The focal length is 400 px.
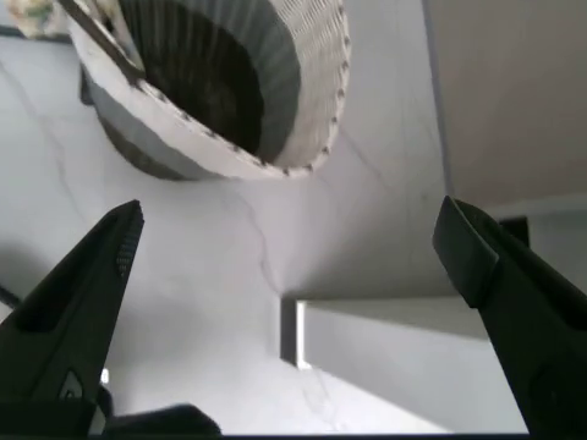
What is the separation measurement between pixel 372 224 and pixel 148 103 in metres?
0.751

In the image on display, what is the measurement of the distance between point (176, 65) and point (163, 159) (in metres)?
0.309

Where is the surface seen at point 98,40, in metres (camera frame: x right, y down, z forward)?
(-0.200, -0.184, 0.391)

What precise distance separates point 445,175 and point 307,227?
50.4 cm

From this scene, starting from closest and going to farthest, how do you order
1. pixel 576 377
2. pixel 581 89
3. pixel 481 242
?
pixel 576 377 < pixel 481 242 < pixel 581 89

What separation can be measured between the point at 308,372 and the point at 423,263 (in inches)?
18.01

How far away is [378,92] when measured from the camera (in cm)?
118.3

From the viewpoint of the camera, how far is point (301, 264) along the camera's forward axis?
1.012 metres

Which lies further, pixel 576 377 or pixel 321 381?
pixel 321 381

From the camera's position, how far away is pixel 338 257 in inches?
41.68

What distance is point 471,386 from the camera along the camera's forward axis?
0.480 meters

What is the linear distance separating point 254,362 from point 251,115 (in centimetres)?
57.2

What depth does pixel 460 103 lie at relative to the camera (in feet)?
3.993

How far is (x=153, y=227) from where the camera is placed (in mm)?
862

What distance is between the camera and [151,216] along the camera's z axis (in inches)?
33.84

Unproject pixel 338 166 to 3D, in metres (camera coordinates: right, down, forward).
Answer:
(0.117, -0.143, 1.089)

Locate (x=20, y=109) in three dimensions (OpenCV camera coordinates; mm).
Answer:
(-567, -230, 775)

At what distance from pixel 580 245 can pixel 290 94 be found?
0.908 metres

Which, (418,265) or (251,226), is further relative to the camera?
(418,265)

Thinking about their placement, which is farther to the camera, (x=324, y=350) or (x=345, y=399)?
(x=345, y=399)

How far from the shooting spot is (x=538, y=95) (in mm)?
1031

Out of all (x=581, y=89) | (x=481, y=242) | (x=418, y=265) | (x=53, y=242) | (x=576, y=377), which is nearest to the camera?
(x=576, y=377)

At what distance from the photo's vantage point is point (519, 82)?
3.508 ft
